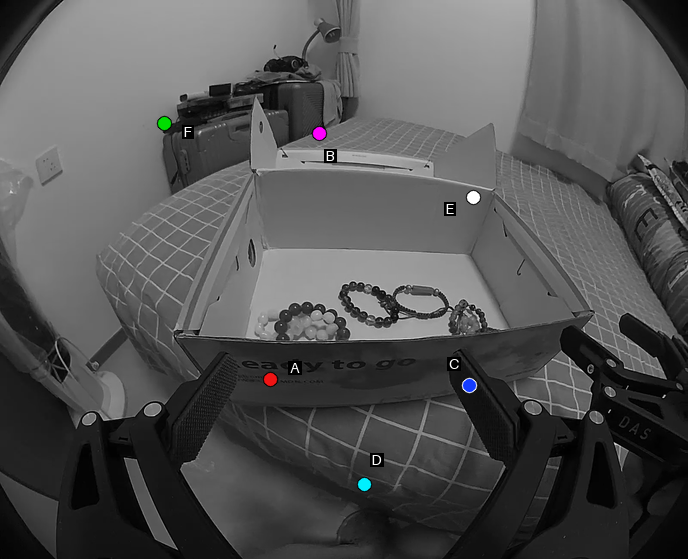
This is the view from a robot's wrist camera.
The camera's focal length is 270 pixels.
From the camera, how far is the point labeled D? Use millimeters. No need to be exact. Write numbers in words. Two hundred fifteen millimetres.
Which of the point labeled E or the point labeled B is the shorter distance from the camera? The point labeled E.
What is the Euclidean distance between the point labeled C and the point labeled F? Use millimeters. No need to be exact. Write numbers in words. One thousand fifty-one millimetres.
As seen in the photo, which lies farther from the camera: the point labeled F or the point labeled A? The point labeled F.
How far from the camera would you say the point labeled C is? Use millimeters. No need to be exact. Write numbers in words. Eighty-eight millimetres.
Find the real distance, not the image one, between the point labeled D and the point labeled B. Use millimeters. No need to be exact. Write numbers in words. One thousand one hundred twenty millimetres.
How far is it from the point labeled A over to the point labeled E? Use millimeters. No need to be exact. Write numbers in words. Three hundred thirty-six millimetres.
